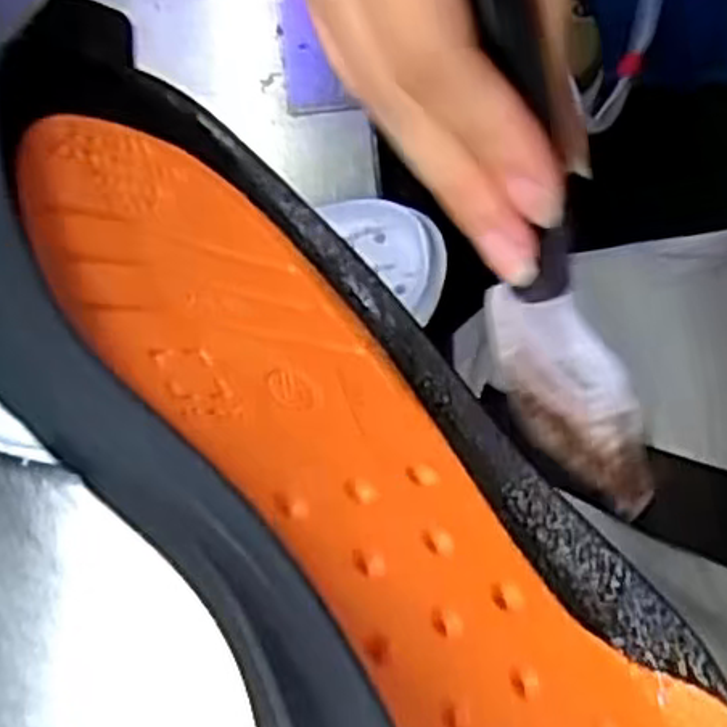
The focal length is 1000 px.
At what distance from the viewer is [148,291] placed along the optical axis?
264 mm

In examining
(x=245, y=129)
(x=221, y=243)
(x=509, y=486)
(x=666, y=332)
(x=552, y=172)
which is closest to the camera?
(x=552, y=172)

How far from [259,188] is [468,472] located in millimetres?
113

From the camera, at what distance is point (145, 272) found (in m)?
0.27

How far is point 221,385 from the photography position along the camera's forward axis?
25.3 centimetres

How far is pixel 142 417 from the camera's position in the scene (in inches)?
8.65

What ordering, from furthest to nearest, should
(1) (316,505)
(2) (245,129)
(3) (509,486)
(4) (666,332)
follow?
(2) (245,129), (4) (666,332), (3) (509,486), (1) (316,505)

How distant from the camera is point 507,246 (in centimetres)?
21.1

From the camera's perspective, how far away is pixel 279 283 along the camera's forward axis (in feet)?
0.98

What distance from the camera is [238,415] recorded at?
24.9cm

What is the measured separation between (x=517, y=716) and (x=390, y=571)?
4.0 cm

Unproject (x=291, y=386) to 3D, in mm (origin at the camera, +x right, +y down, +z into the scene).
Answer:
(-18, 5, 269)

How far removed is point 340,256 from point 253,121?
25.4 centimetres

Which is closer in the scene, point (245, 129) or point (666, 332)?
point (666, 332)

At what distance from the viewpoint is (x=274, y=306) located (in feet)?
0.96

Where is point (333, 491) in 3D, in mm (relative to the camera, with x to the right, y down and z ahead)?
(-6, 29, 246)

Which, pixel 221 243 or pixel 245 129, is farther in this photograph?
pixel 245 129

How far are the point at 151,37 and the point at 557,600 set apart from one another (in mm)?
432

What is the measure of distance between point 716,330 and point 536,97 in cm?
20.8

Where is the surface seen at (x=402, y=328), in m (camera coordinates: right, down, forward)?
(0.012, -0.011, 0.303)

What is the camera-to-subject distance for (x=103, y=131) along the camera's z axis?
28.8 centimetres

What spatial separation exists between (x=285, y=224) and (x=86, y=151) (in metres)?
0.07
